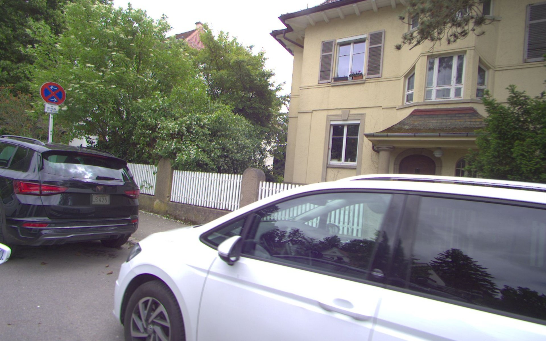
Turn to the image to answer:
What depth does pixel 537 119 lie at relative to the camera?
4.58 meters

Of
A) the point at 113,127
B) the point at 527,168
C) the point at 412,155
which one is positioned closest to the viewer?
the point at 527,168

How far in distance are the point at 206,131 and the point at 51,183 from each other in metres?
4.12

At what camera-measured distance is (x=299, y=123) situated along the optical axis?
40.7ft

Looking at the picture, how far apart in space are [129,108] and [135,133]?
760 mm

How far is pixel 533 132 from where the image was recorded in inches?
185

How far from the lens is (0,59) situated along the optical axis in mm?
19685

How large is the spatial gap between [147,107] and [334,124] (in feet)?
23.6

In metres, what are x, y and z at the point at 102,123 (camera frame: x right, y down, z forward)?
(-5.50, -1.68, 8.99)

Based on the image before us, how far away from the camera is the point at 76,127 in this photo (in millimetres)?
9062

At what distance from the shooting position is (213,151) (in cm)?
794

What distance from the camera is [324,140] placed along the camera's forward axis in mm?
11840

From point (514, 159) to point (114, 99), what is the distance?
9.36 m

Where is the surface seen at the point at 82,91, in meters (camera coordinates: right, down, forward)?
(-5.15, -2.24, 7.55)

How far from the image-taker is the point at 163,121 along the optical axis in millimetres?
7798

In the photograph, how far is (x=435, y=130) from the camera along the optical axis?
8.67m

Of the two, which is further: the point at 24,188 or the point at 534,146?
the point at 534,146

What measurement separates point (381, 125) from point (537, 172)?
21.4ft

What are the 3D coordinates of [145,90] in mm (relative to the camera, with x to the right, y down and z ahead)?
(-4662, -3067, 10184)

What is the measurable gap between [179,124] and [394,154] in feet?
23.9

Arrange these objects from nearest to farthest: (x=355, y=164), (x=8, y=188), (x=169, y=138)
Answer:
1. (x=8, y=188)
2. (x=169, y=138)
3. (x=355, y=164)

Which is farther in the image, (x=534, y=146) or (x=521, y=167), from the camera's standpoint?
(x=521, y=167)

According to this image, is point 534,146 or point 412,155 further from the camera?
point 412,155
